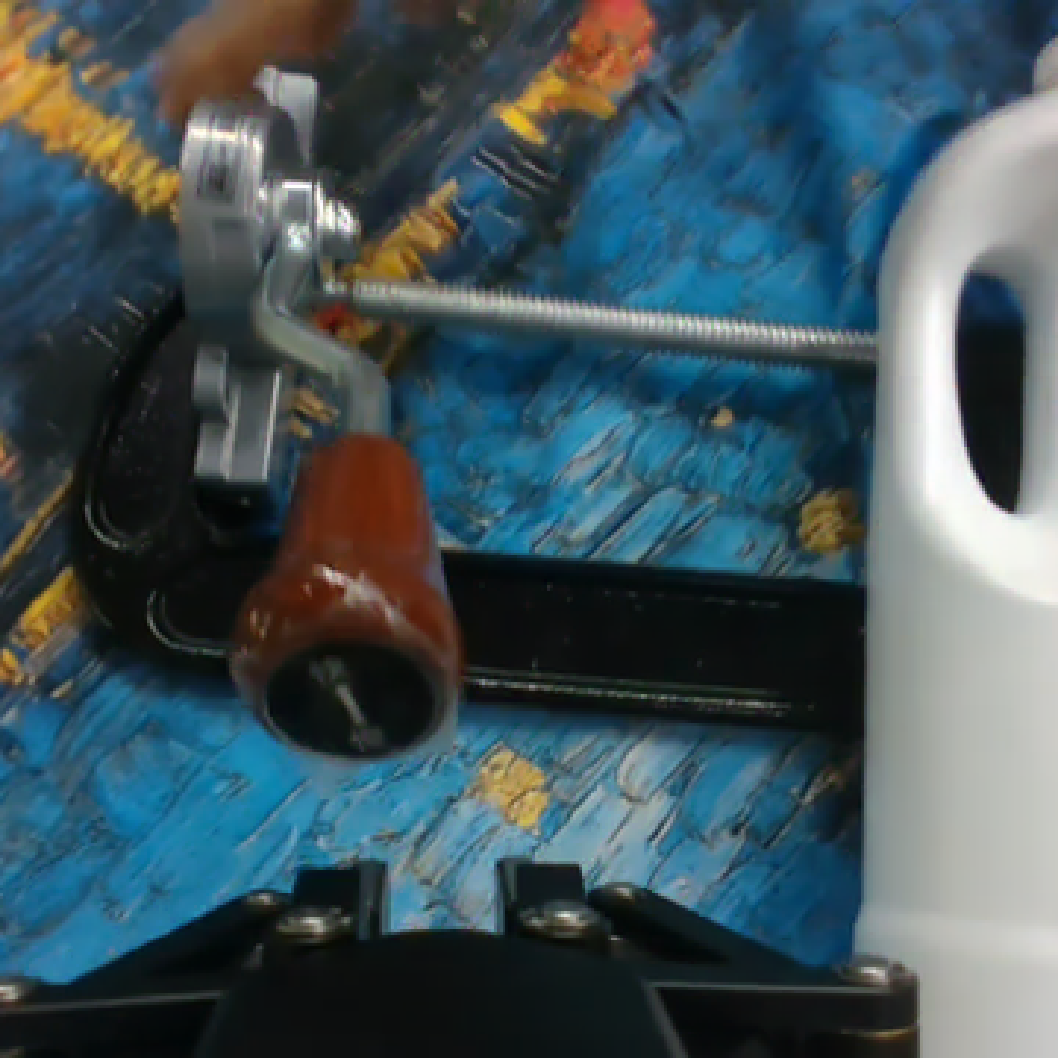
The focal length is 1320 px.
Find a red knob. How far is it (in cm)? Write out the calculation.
Pixel: (345, 645)
Edges: (251, 596), (445, 596)
Apparent size = 445 - 251 = 194 px
Actual size: about 3.4 cm
Depth = focal length * actual size / apparent size = 1320 * 3.4 / 194 = 23.1 cm
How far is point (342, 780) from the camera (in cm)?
39.5
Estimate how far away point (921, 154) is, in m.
0.46
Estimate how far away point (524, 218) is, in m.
0.46
